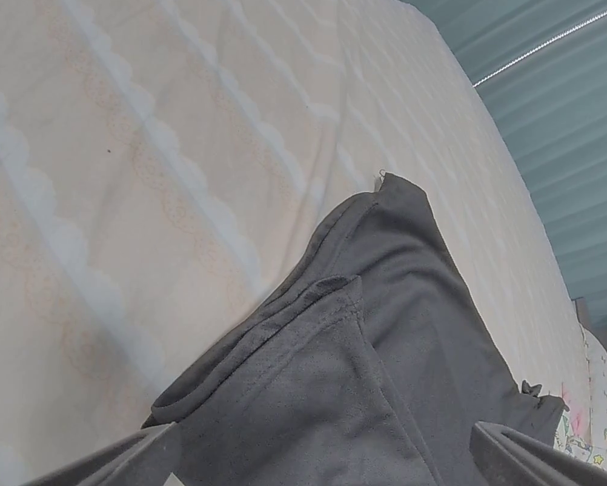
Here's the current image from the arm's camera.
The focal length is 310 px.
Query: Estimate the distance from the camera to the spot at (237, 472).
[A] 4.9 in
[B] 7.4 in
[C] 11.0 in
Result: A
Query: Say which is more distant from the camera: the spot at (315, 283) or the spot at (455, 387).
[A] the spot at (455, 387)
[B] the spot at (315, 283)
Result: A
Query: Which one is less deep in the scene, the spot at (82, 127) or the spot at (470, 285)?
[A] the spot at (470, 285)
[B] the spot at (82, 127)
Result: B
